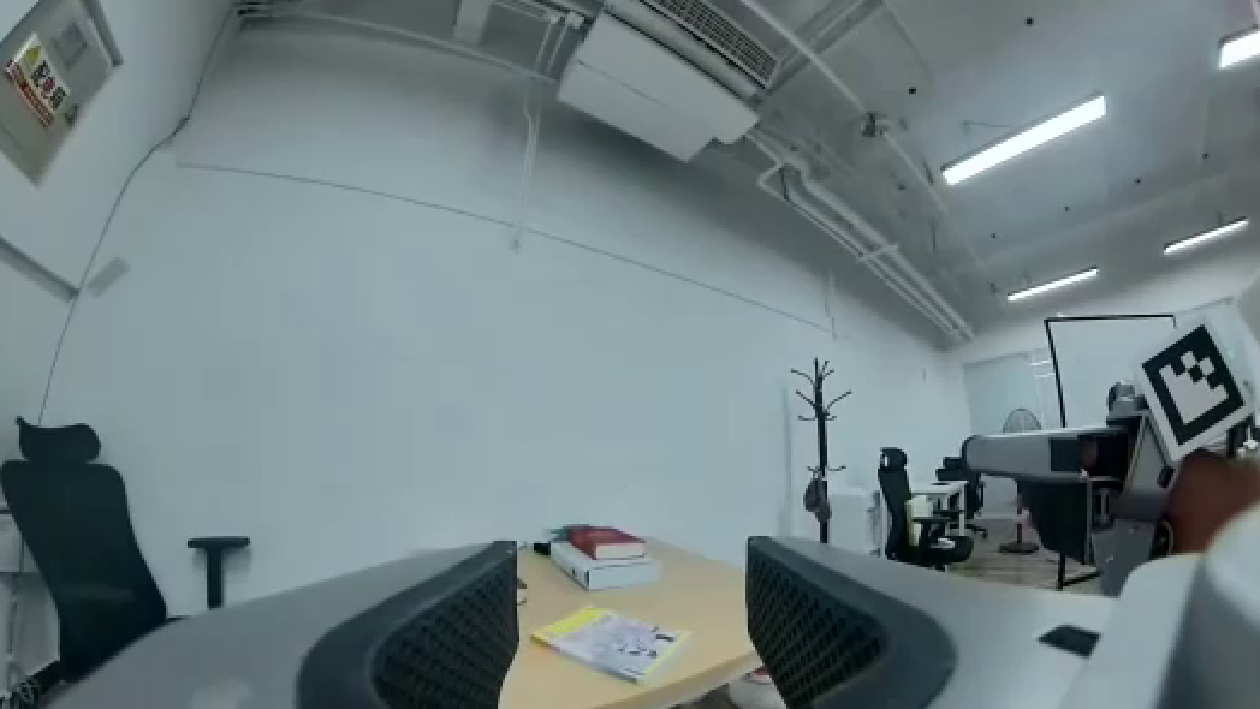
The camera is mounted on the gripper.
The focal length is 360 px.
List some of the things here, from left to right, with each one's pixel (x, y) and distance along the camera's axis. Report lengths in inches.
1. white thick book: [595, 575], 35.4 in
2. red book: [599, 544], 38.9 in
3. black coat rack: [821, 414], 83.4 in
4. black office chair: [934, 549], 75.4 in

